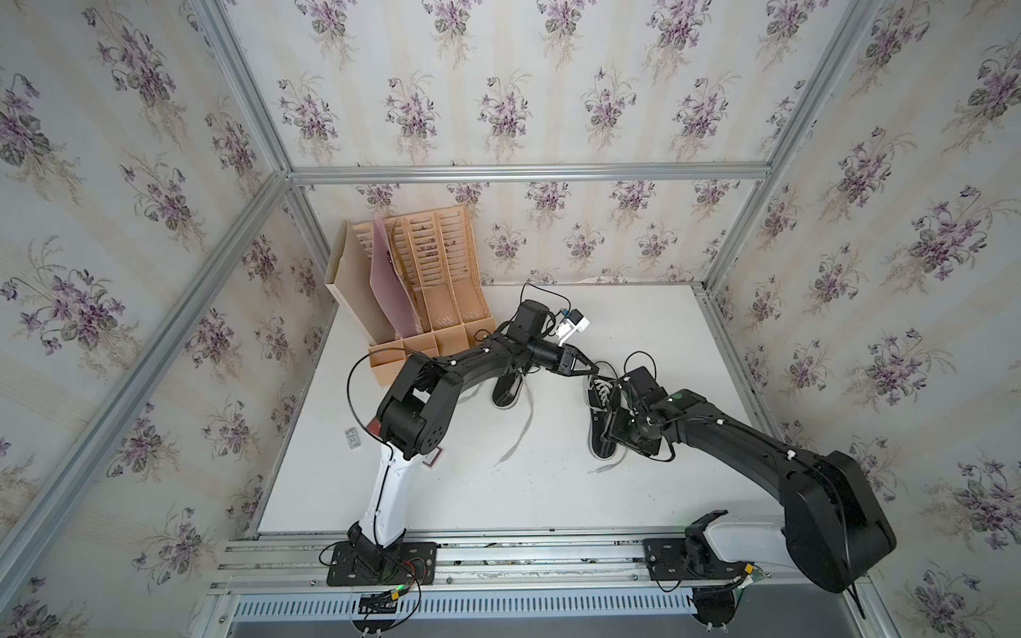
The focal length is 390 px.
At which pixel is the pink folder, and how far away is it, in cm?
(392, 293), 96.2 cm
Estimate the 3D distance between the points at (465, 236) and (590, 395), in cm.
55.6
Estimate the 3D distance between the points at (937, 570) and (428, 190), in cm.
124.7
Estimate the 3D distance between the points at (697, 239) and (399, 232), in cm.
85.7
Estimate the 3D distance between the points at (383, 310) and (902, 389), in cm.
101.6
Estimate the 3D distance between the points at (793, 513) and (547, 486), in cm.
49.4
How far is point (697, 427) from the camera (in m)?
0.575
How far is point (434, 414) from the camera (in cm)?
55.3
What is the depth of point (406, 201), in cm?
105.0
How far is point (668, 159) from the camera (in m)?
0.974
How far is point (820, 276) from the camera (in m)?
0.861
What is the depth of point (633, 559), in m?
0.762
